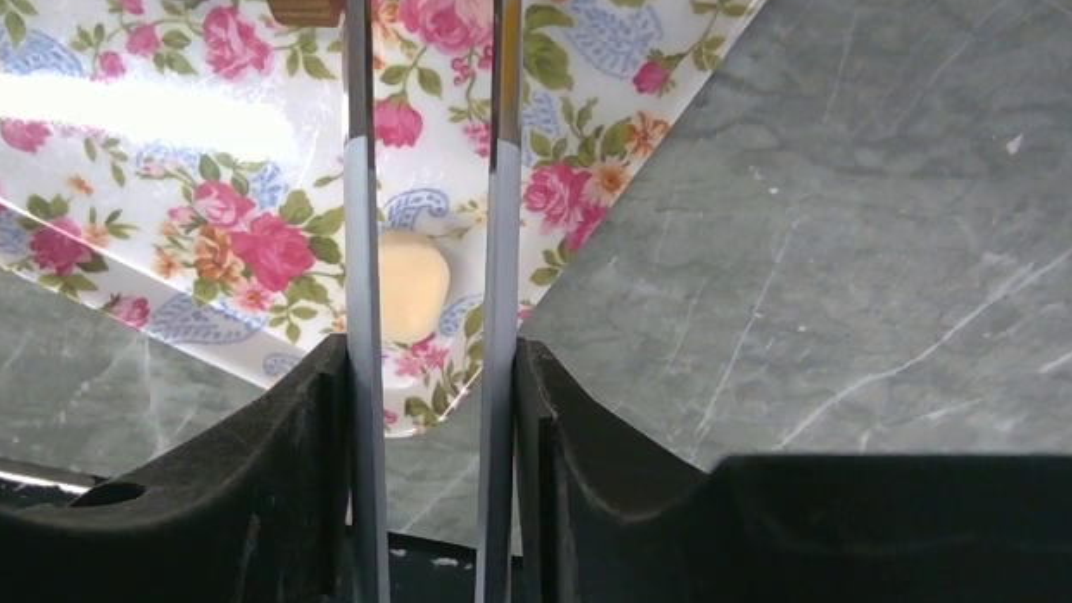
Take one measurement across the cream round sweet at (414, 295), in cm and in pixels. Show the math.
Physical size: about 3.4 cm
Opposite edges: (414, 234), (414, 341)
Size in the image = 341 - 234 = 107 px
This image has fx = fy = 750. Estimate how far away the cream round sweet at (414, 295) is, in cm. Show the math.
Depth = focal length * physical size / size in the image = 750 * 3.4 / 107 = 23.8 cm
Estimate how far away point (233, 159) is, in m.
0.22
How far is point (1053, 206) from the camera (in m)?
0.25
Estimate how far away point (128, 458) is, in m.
0.27
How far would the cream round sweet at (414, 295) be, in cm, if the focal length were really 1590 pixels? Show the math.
Depth = focal length * physical size / size in the image = 1590 * 3.4 / 107 = 50.5 cm
